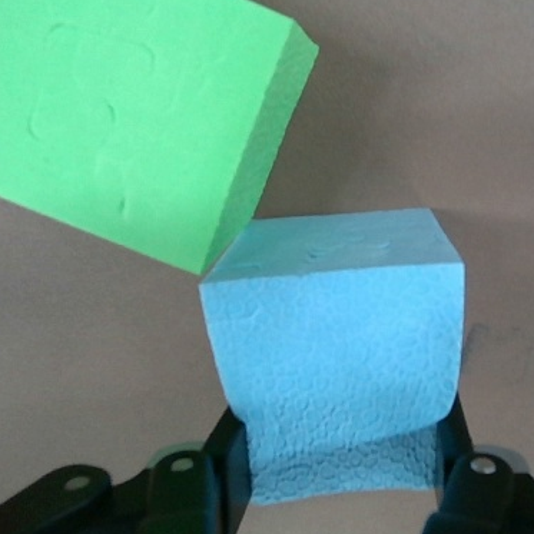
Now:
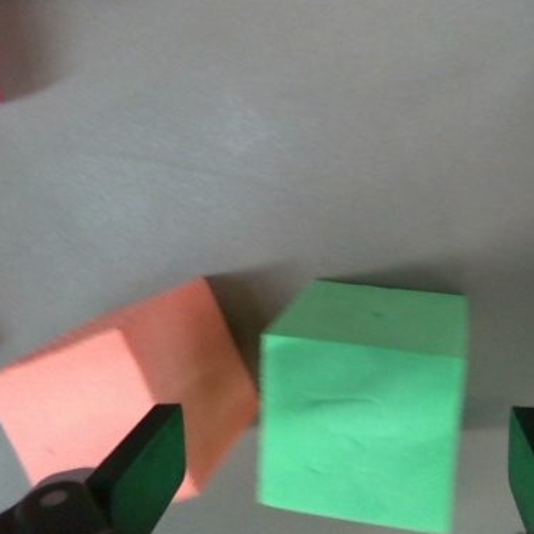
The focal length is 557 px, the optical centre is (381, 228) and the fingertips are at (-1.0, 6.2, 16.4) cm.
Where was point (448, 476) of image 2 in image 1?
[228, 188]
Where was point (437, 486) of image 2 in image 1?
[208, 200]
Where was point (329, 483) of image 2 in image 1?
[51, 160]
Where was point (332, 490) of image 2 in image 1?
[53, 172]
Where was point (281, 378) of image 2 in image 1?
out of view
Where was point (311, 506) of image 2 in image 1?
[14, 189]
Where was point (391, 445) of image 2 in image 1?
[155, 125]
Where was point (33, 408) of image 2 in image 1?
out of view
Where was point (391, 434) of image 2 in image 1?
[160, 108]
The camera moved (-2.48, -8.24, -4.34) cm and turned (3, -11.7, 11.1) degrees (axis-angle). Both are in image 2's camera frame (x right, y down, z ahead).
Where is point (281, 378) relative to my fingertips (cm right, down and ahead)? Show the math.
Match in image 1: out of view, so can't triangulate
Depth: about 17.0 cm
Right of the camera = (x - centre x) * depth / focal length = (281 - 381) * 17.0 / 557 = -3.1 cm
Down from the camera = (y - centre y) * depth / focal length = (378 - 228) * 17.0 / 557 = 4.6 cm
From the fingertips = (right, down, depth) - fingertips = (-3.1, 4.6, 17.0) - (-1.0, 6.2, 16.4) = (-2.1, -1.6, 0.6) cm
Would closing now pinch that exact spot? maybe
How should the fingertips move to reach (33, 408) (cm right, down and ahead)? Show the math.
Match in image 1: out of view, so can't triangulate
Depth: about 18.6 cm
Right of the camera: about -11.8 cm
Down from the camera: about 6.1 cm
From the fingertips = (right, down, depth) - fingertips = (-11.8, 6.1, 18.6) - (-1.0, 6.2, 16.4) = (-10.8, -0.1, 2.2) cm
Would closing now pinch that exact spot? no
